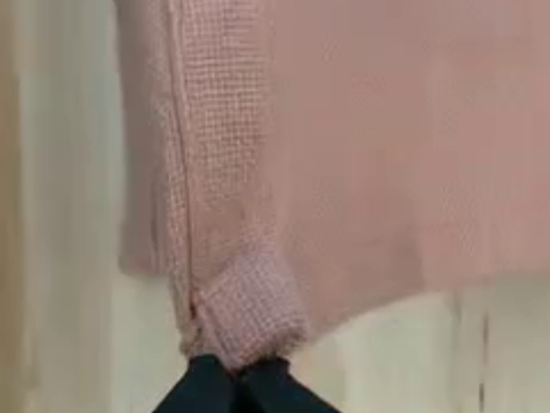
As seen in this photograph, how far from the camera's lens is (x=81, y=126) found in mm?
279

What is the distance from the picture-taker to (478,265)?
20.5 centimetres

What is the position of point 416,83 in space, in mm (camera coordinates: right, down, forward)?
(34, -30, 195)

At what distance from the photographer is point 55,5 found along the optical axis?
28.9cm

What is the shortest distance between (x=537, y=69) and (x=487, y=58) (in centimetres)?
1.3

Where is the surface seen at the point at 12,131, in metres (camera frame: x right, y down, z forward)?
(-0.108, -0.031, 0.293)

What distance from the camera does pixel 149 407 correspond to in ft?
0.839

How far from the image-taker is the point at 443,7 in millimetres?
199

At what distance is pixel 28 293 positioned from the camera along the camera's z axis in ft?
0.929

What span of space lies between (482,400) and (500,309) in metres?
0.026

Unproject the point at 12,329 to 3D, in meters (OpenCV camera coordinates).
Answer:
(-0.107, 0.050, 0.285)

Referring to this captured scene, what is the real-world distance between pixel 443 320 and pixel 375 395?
0.101 ft

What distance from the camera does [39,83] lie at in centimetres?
28.9

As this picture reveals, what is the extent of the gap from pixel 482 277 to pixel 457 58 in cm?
5.8

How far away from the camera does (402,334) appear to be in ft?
0.734

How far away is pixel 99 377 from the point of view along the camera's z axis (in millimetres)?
266
